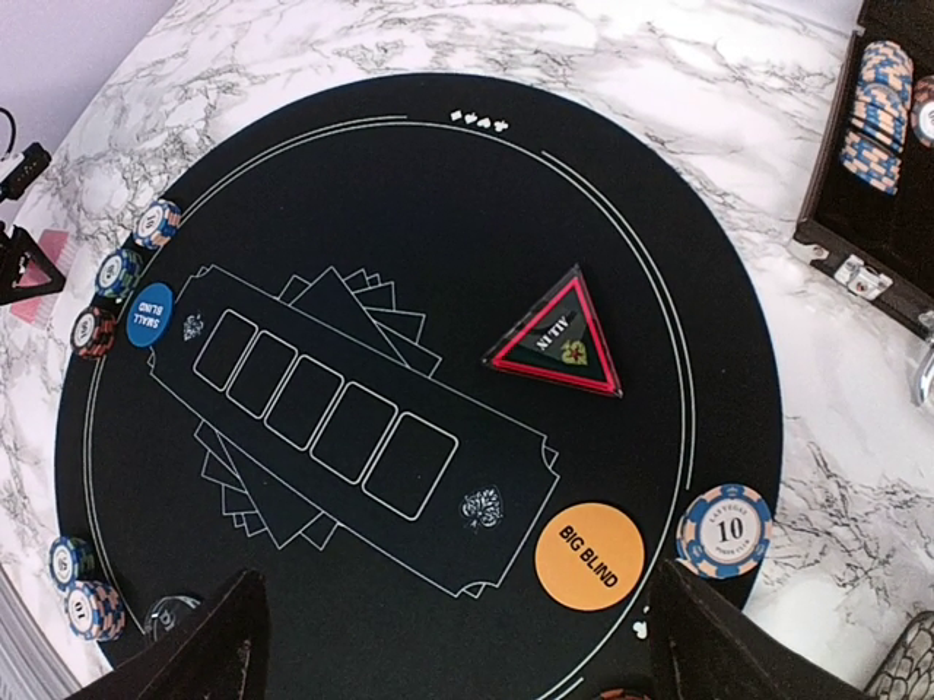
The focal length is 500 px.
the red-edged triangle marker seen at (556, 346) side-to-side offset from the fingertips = right: 1.9 inches
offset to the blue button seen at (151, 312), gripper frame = left: 8.5 inches, down: 1.1 inches, forward: 9.1 inches
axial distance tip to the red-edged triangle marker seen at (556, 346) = 5.9 inches
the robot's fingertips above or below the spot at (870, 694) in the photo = above
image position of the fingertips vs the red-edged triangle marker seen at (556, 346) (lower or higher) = lower
